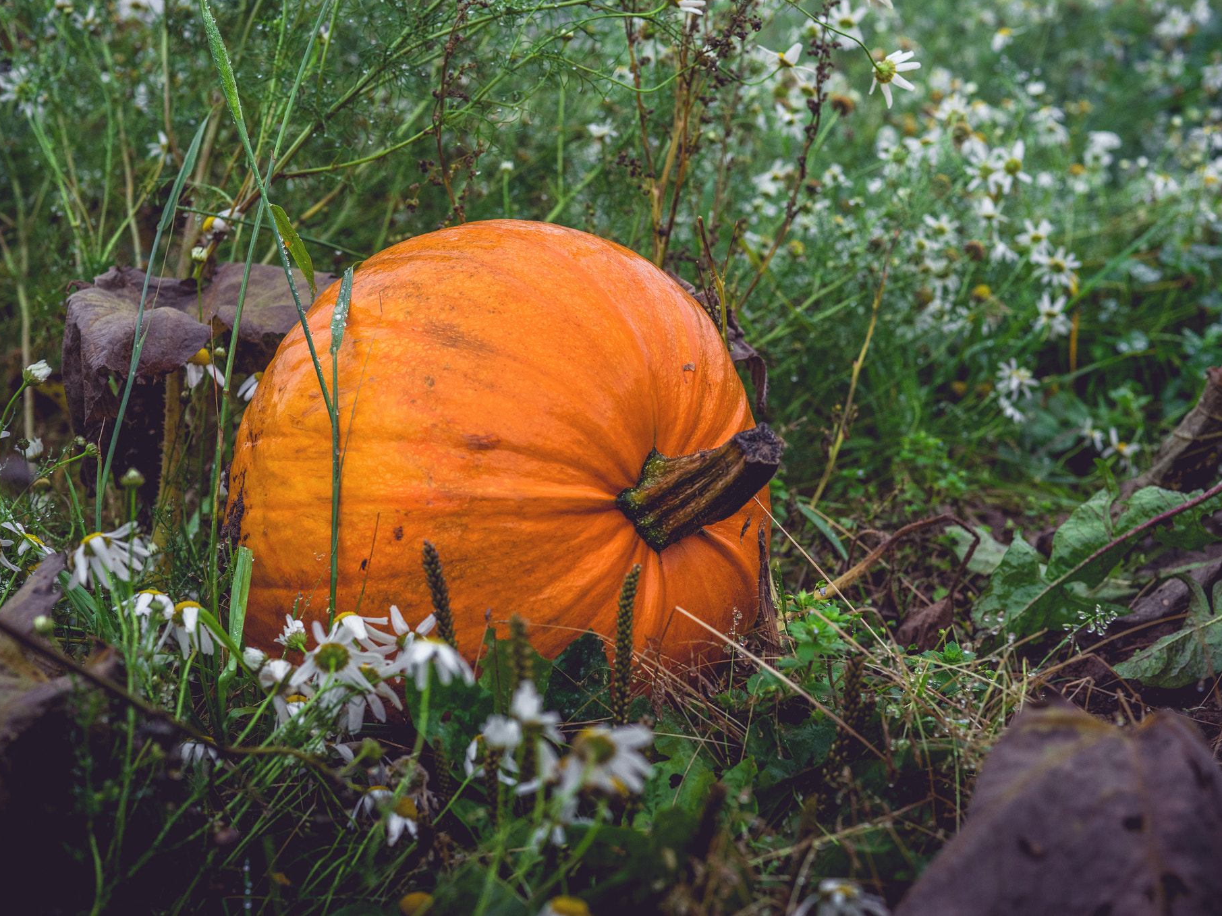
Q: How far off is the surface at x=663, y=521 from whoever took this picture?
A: about 55 centimetres
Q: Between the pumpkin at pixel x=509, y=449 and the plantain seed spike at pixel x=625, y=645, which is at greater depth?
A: the pumpkin
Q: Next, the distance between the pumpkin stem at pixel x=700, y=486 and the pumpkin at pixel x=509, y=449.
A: about 10 centimetres
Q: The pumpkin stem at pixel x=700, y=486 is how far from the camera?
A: about 54 centimetres
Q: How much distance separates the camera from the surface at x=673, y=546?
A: about 57 centimetres
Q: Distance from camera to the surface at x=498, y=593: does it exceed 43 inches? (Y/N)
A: N
